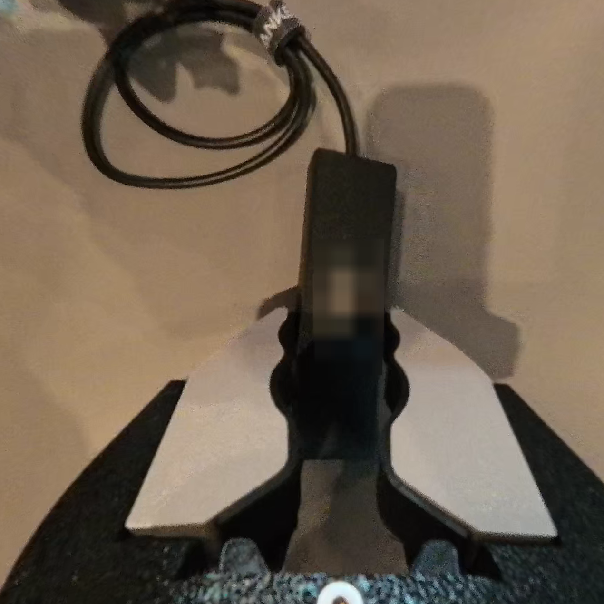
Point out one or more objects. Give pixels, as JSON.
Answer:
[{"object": "hub", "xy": [346, 240]}]

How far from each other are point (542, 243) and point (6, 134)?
22.2cm

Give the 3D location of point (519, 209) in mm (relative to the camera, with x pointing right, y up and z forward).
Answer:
(84, 34, 143)

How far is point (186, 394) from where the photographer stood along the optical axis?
9.0 centimetres

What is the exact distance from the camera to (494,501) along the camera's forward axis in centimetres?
6.1

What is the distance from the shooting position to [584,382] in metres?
0.133

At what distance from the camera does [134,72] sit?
0.568ft

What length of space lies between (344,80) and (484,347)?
0.117 meters

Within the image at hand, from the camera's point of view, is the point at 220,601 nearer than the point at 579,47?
Yes

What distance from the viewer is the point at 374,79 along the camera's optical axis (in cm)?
15.6

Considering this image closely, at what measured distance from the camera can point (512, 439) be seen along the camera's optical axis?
0.073 meters

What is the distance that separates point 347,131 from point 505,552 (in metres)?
0.142

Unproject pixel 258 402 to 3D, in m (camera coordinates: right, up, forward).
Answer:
(-0.009, -0.023, 0.086)

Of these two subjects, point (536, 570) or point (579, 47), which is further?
point (579, 47)

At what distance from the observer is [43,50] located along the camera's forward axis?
0.180 m

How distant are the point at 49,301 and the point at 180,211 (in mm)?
68

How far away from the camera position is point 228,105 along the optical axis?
0.166 metres
